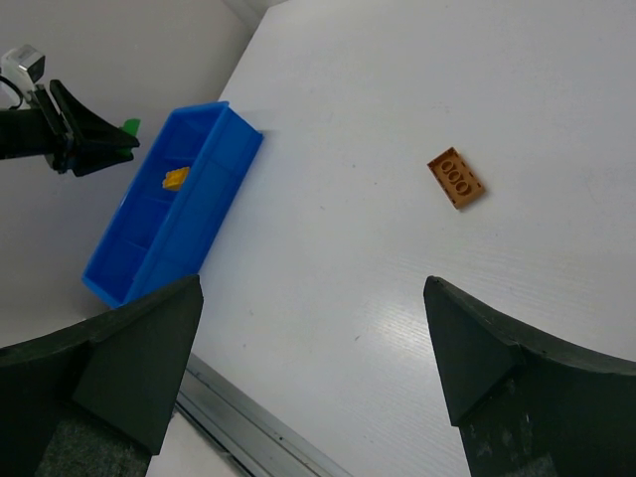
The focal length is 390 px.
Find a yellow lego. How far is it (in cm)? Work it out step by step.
Location: (173, 179)
Edges: (169, 189), (180, 168)
Apparent span = √((180 − 169)² + (189 − 168)²) = 24 px
True span ≈ 4.1 cm
Depth = focal length × true span / apparent span = 390 × 4.1 / 24 = 66.6 cm
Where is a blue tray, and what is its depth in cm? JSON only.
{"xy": [162, 231], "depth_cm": 54.7}
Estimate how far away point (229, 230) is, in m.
0.597
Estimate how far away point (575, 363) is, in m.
0.069
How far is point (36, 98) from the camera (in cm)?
47.7
